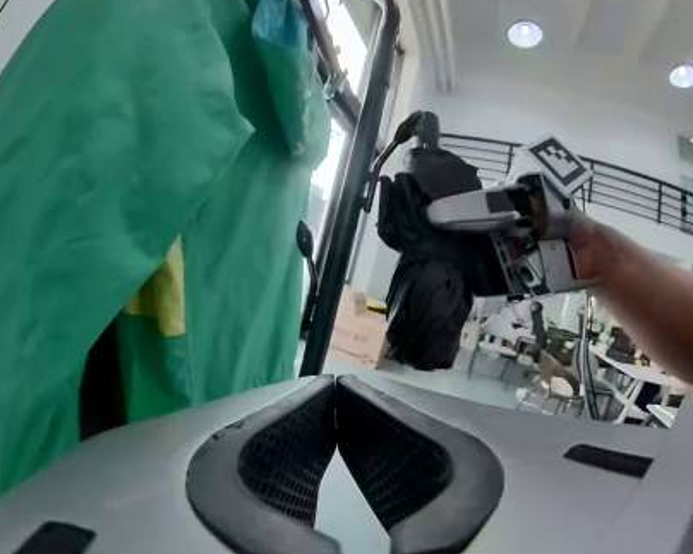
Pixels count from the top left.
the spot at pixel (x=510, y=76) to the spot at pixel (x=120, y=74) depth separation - 348.5 cm
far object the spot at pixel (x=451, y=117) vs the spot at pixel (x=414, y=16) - the spot at pixel (x=451, y=117)
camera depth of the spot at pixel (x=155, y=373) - 17.3 cm
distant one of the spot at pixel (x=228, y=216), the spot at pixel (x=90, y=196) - the spot at pixel (x=228, y=216)
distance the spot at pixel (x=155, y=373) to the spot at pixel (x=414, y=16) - 465.4 cm
